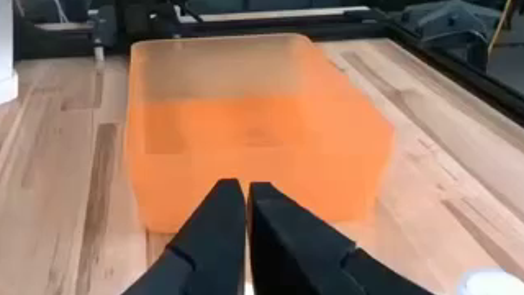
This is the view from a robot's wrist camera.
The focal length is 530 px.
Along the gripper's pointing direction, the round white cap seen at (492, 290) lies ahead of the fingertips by 96 mm.
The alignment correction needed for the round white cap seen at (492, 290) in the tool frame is 120 mm right and 102 mm down.
